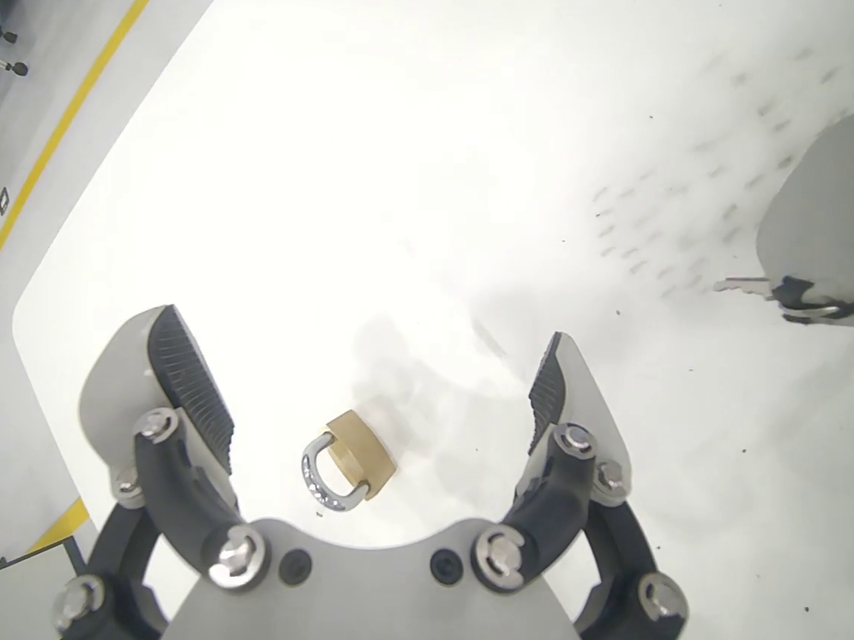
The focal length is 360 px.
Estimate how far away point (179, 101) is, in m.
0.267
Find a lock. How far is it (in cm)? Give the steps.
Location: (361, 458)
Edges: (319, 436), (371, 498)
Size in the image = sqrt((371 - 319)**2 + (498 - 436)**2) = 81 px
Real size ~ 4.2 cm
Depth = focal length * real size / size in the image = 360 * 4.2 / 81 = 18.7 cm
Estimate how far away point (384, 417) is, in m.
0.215
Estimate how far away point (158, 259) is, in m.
0.278
